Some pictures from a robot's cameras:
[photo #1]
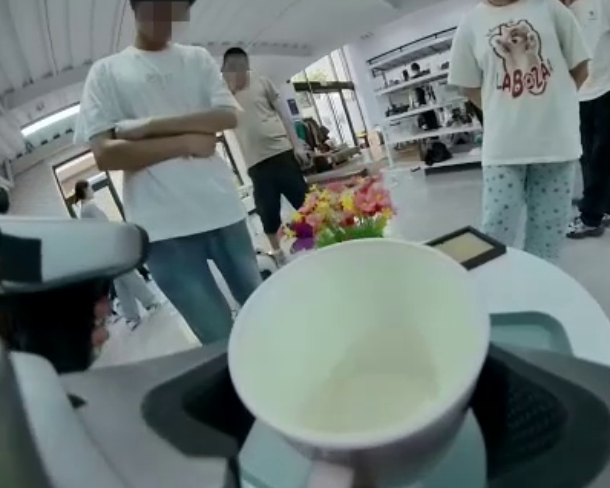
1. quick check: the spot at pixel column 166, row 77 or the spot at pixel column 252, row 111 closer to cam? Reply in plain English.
The spot at pixel column 166, row 77 is closer to the camera.
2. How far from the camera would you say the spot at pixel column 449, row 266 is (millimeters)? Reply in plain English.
63 mm or so.
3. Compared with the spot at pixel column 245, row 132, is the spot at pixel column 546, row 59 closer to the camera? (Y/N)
Y.
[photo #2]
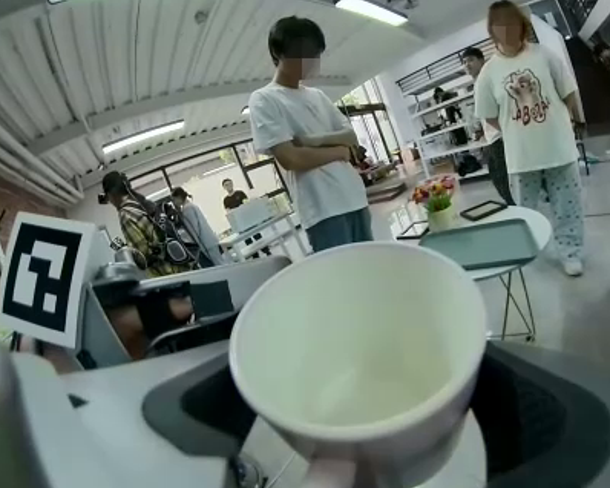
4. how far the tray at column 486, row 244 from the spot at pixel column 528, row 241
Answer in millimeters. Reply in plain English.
Just about 112 mm.
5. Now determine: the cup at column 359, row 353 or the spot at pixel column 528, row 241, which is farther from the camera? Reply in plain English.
My answer is the spot at pixel column 528, row 241.
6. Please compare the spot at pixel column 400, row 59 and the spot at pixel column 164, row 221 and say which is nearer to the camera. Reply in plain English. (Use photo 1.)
The spot at pixel column 164, row 221 sits closer.
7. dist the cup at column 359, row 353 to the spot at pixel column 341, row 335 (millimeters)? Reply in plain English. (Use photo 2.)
My estimate is 11 mm.
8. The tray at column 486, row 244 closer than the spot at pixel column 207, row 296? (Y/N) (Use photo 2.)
N.
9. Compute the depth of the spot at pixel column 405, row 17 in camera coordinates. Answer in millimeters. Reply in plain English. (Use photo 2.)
Roughly 1861 mm.
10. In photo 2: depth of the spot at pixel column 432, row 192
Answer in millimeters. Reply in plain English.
Around 667 mm.
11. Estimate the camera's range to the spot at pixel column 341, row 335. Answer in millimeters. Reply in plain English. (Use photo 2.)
87 mm.
